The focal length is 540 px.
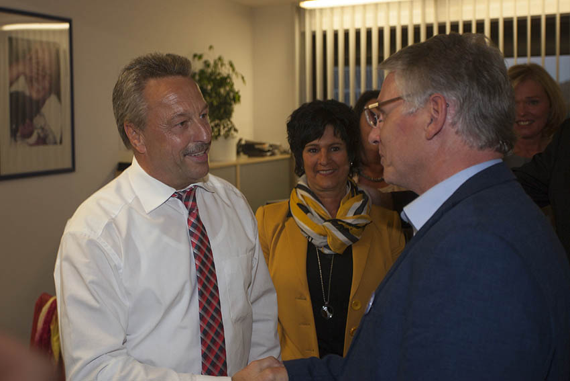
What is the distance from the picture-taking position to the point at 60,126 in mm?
3824

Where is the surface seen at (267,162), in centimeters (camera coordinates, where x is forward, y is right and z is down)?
(573, -18, -29)

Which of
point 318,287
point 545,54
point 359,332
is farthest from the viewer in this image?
point 545,54

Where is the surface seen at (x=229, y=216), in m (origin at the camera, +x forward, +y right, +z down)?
(1.85, -0.19, 0.09)

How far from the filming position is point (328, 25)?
19.8ft

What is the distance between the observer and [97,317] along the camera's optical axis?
4.69 ft

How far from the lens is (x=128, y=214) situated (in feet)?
5.18

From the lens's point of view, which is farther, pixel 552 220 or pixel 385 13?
pixel 385 13

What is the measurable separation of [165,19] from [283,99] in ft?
6.17

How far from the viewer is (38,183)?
3701mm

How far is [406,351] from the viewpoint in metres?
1.04

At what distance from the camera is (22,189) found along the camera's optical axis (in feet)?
11.7

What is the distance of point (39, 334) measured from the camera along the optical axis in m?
2.16

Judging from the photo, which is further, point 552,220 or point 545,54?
point 545,54

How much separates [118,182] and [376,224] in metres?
1.26

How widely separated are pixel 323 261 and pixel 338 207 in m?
0.30

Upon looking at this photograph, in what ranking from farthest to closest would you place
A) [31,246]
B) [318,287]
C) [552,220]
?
1. [31,246]
2. [552,220]
3. [318,287]

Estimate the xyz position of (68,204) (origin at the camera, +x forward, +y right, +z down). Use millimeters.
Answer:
(3953, -1576, 103)

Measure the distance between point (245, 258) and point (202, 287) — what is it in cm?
22

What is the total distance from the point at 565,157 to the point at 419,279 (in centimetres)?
133

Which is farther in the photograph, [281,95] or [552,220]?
[281,95]

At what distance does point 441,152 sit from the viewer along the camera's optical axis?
123cm

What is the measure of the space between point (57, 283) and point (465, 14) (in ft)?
16.7
